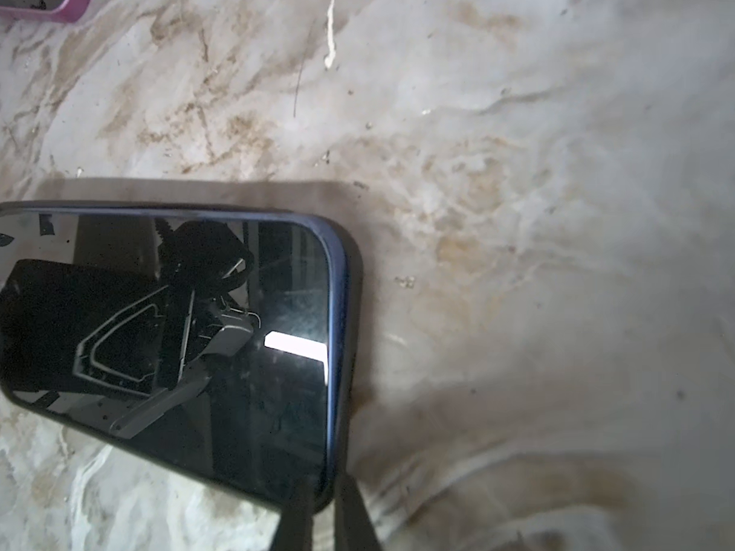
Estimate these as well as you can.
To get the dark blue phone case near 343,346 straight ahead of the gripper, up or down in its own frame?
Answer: Up.
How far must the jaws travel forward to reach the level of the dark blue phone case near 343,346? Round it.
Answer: 0.02 m.
